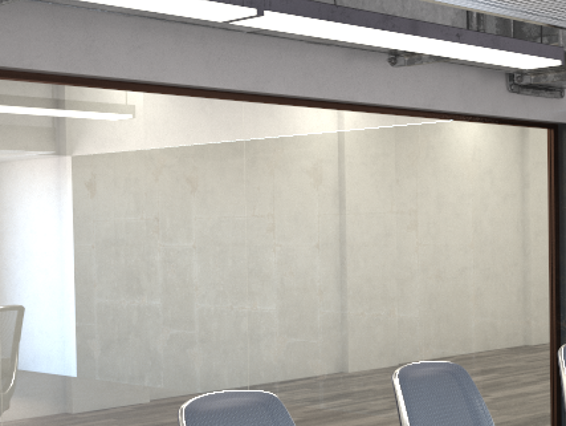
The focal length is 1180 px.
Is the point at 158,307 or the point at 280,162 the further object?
the point at 280,162

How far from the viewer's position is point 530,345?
8685mm

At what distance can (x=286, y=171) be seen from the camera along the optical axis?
7019 millimetres

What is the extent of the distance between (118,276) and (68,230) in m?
0.38

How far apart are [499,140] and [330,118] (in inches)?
68.2

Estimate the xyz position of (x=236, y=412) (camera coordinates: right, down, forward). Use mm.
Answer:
(-140, 605, 3584)

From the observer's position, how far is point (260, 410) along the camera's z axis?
143 inches

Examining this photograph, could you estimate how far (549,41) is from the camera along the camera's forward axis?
6.59 metres

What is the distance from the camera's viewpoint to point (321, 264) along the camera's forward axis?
7196 mm

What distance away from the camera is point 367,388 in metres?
7.46

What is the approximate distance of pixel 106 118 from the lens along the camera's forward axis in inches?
243

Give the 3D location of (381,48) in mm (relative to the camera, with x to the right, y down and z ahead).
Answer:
(558, -930, 6683)

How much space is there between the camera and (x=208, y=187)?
6.61 m

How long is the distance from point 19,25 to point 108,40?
1.62ft

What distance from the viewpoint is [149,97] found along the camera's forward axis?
635 centimetres

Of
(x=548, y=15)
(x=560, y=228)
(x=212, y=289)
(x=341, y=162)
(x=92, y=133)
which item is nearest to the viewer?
(x=548, y=15)

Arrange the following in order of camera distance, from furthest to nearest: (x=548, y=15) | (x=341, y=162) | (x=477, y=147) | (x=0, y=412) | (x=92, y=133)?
1. (x=477, y=147)
2. (x=341, y=162)
3. (x=92, y=133)
4. (x=0, y=412)
5. (x=548, y=15)

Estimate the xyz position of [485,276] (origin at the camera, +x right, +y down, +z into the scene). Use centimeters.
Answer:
(145, 45, 832)

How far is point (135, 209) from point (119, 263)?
0.30m

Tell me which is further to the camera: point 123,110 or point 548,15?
point 123,110

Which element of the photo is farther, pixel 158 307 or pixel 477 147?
pixel 477 147

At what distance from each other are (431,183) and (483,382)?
59.6 inches

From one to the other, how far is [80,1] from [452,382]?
2.40m
